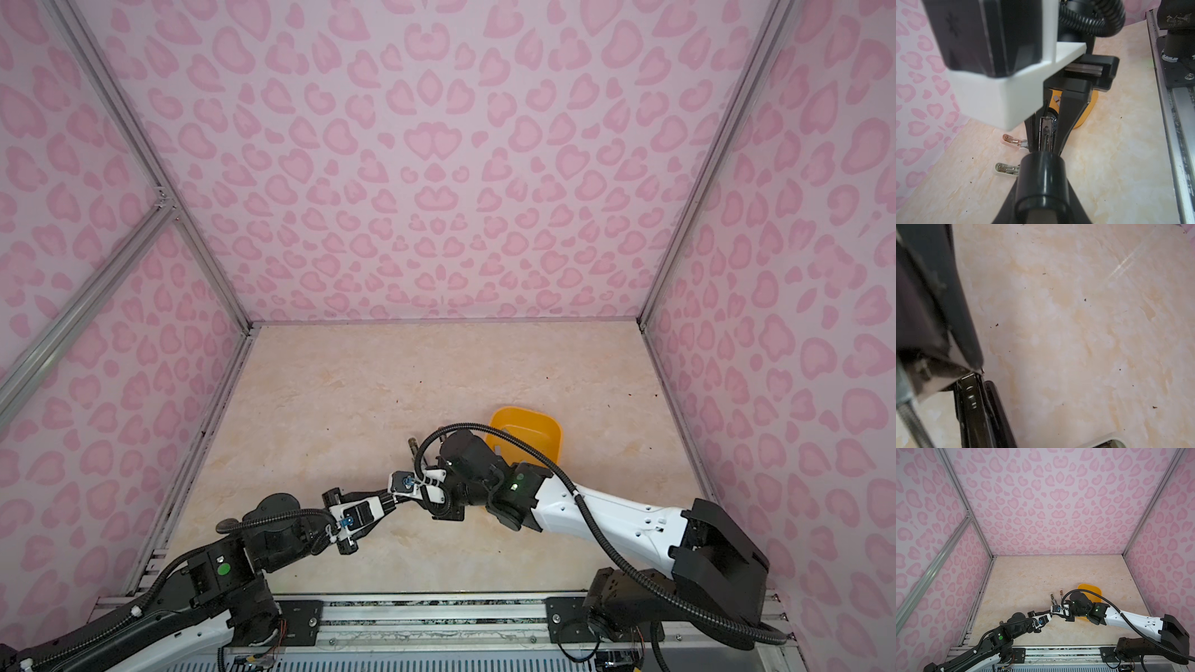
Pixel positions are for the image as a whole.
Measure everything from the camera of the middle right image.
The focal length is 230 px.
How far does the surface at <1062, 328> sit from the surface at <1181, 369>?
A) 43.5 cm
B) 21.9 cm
B)
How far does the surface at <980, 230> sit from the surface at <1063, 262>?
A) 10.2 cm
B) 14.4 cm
B)
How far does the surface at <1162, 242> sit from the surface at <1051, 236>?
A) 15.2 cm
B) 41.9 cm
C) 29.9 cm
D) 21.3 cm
C)
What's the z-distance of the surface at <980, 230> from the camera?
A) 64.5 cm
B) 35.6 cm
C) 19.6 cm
B)
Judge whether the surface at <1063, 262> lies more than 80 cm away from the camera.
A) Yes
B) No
B)
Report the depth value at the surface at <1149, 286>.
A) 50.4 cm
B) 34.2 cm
A)
